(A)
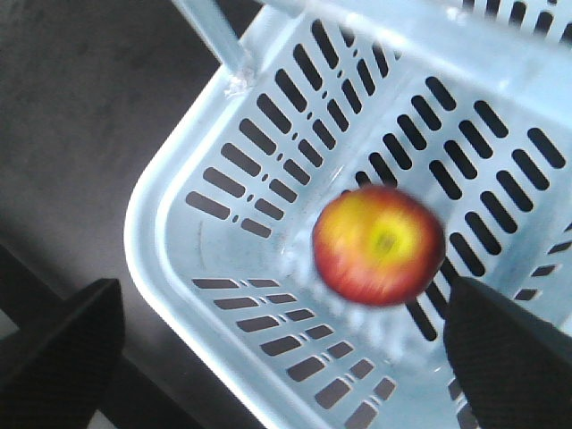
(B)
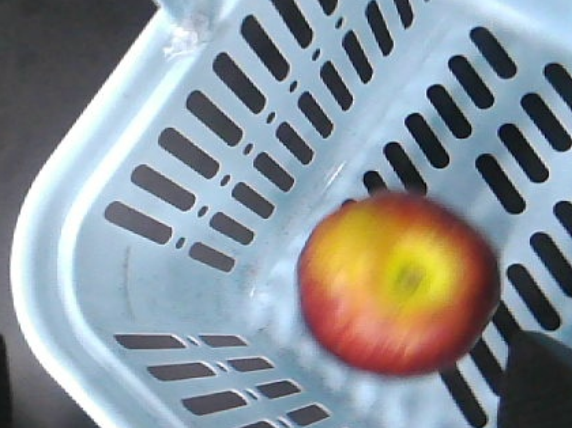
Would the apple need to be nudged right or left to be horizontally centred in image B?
left
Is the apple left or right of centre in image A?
right
